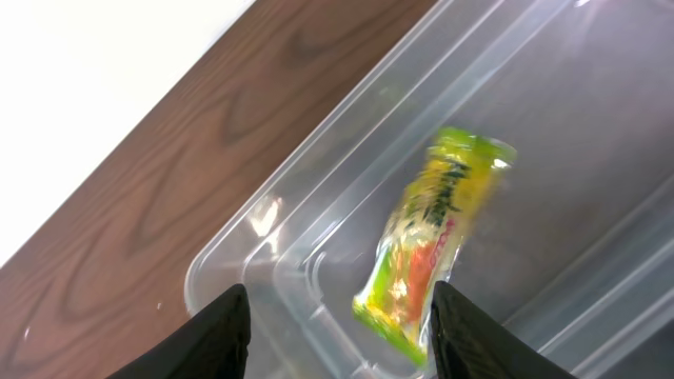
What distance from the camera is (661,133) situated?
0.193 meters

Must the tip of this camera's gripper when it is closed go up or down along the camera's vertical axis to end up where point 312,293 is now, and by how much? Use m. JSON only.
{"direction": "down", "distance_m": 0.040}

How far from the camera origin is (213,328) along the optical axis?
0.228 ft

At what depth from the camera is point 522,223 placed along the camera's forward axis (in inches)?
8.23

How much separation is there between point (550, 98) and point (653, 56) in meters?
0.057

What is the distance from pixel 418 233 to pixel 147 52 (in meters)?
0.285

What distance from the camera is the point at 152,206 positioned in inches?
12.78

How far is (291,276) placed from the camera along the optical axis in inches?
9.87

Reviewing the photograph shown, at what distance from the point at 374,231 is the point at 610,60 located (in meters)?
0.182

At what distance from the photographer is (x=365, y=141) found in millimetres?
248

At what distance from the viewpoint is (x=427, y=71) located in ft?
0.797

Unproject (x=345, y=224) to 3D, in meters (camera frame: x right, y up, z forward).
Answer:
(0.009, -0.026, 0.245)

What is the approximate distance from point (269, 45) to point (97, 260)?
0.269 metres

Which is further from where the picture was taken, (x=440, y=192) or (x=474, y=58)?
(x=474, y=58)

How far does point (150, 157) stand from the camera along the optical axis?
339 mm

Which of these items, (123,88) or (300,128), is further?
(123,88)

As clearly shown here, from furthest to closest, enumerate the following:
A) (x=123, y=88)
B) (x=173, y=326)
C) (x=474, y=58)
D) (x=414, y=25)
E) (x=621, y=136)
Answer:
(x=123, y=88)
(x=173, y=326)
(x=414, y=25)
(x=474, y=58)
(x=621, y=136)

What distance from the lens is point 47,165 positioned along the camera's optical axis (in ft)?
1.078

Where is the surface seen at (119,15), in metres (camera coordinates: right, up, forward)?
(-0.173, 0.139, 0.273)

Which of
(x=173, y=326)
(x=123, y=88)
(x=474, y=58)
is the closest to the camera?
(x=474, y=58)

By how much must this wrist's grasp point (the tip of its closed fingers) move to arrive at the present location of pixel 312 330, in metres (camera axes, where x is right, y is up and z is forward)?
(-0.015, -0.064, 0.143)

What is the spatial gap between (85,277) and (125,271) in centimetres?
5.4

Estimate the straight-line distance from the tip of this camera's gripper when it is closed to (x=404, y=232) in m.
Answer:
0.122

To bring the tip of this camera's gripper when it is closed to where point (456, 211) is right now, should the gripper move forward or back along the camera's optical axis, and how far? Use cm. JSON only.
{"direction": "forward", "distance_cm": 10.8}

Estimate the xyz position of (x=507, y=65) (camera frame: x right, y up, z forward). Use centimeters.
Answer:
(11.8, 8.3, 23.1)

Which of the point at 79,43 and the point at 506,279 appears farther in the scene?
the point at 79,43

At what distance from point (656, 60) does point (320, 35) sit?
23.1cm
